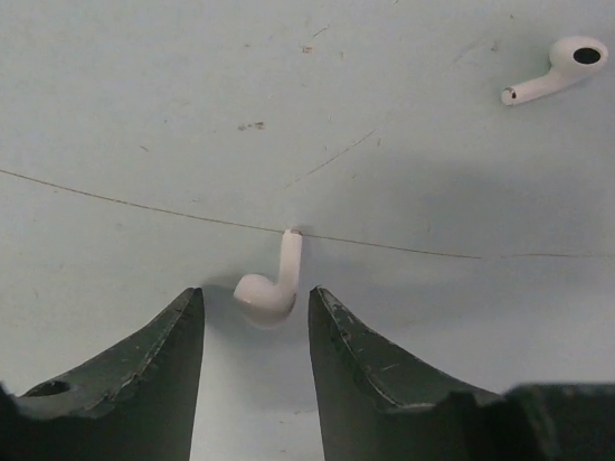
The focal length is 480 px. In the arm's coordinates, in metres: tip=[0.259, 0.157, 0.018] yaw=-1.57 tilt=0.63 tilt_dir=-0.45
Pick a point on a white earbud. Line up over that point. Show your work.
White earbud: pixel (577, 53)
Where the gripper would land: (248, 289)
Offset right in the image ≈ 0.102 m
Offset up in the image ≈ 0.073 m
Image right, in the arm's axes = (cos(yaw), sin(yaw)) = (cos(-1.57), sin(-1.57)) = (0.001, -1.000)
Image up, in the arm's axes = (-sin(yaw), cos(yaw)) = (1.000, 0.001)
Move = offset right × image right + offset up × image up = 0.102 × (0.001, -1.000) + 0.073 × (1.000, 0.001) = (0.073, -0.102) m
Goal = tip + move = (0.259, 0.157) + (0.073, -0.102) = (0.332, 0.055) m
Distance to move = √(0.073² + (-0.102)²) = 0.125 m
Lined up already (within 0.02 m)? 0.125 ≥ 0.02, so no
